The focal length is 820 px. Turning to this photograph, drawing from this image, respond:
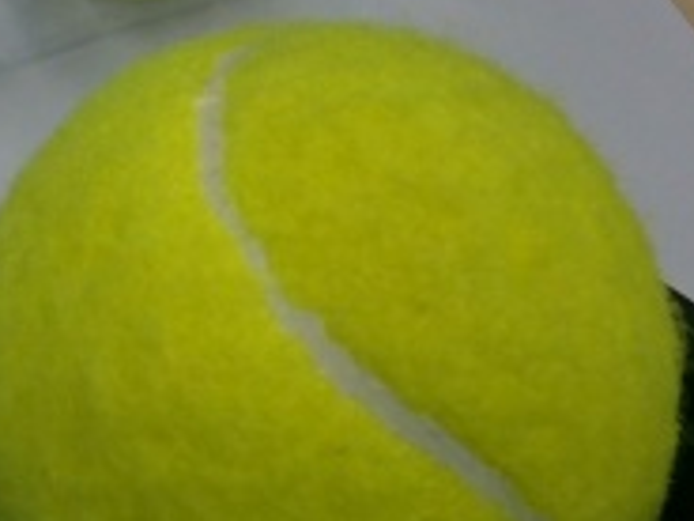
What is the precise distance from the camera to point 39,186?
0.062 m

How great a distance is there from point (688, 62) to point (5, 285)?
32.9cm

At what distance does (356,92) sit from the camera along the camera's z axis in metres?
0.061

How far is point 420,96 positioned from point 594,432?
0.027m

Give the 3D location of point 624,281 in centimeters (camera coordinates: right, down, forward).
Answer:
(2.0, 0.2, 6.5)

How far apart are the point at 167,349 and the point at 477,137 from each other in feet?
0.088

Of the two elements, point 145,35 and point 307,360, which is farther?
point 145,35

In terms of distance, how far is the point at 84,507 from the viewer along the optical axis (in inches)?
2.18

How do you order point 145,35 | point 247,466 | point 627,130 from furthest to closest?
point 627,130, point 145,35, point 247,466

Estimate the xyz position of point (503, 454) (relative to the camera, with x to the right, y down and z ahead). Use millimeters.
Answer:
(10, 13, 57)

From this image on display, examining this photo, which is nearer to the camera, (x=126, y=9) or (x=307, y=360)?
(x=307, y=360)

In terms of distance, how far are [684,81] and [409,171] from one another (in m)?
0.309

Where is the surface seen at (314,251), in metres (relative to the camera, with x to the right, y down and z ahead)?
(-0.002, -0.001, 0.055)

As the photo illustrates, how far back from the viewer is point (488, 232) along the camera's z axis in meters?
0.058

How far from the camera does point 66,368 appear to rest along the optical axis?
2.18 inches

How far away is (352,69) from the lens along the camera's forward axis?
63 mm

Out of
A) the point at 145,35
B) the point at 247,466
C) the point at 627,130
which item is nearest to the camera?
the point at 247,466

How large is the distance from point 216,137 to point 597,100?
0.289 meters

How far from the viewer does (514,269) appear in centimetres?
5.8

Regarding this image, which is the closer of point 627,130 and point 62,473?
point 62,473

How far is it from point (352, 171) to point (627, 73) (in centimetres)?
30.0

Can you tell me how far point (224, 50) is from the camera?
64 millimetres

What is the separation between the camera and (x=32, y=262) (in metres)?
0.059
